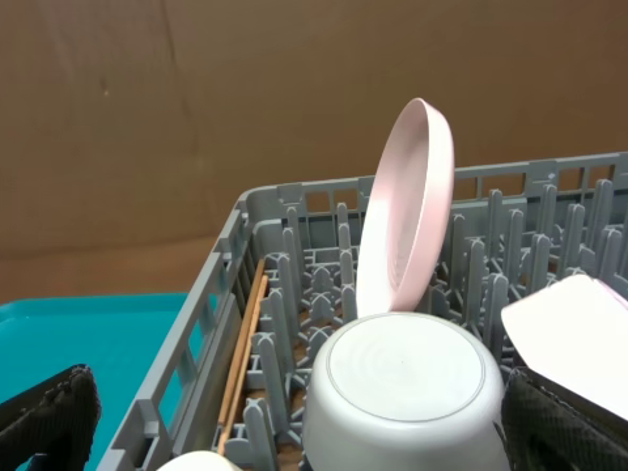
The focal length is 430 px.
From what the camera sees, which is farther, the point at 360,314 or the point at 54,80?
the point at 54,80

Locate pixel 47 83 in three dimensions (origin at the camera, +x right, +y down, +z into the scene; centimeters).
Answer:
(-34.7, -19.9, 53.6)

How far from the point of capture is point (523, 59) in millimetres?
534

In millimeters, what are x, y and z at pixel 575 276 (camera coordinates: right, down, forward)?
(147, 23, 243)

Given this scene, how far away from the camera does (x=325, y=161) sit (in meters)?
0.587

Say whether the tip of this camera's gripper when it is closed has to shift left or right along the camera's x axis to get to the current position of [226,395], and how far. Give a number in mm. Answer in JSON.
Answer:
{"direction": "left", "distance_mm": 60}

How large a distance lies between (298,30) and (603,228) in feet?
1.332

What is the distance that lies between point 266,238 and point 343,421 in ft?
1.055

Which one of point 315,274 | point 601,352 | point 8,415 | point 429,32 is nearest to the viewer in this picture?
point 8,415

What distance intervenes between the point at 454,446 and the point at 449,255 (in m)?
0.281

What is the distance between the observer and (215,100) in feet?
1.801

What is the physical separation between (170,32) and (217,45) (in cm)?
5.9

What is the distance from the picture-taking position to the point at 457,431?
0.184 m

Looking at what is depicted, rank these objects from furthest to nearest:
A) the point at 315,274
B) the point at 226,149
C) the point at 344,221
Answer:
the point at 226,149 → the point at 344,221 → the point at 315,274

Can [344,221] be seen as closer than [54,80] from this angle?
Yes

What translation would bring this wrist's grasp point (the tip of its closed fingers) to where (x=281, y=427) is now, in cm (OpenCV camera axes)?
(-1.8, 9.5, 19.1)

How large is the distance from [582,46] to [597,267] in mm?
290

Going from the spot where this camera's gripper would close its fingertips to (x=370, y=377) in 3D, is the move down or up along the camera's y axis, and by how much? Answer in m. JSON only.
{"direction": "down", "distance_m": 0.036}

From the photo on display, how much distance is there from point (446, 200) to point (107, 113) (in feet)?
1.608

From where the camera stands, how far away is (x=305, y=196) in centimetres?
48.9

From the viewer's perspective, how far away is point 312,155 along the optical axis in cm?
58.3

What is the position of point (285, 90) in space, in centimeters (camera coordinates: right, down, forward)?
(-3.7, -18.6, 54.5)

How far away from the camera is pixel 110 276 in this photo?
0.552 meters

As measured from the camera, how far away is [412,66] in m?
0.535

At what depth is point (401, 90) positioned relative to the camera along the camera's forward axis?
548mm

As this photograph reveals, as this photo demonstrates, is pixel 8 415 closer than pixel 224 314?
Yes

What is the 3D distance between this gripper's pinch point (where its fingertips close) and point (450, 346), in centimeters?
15.2
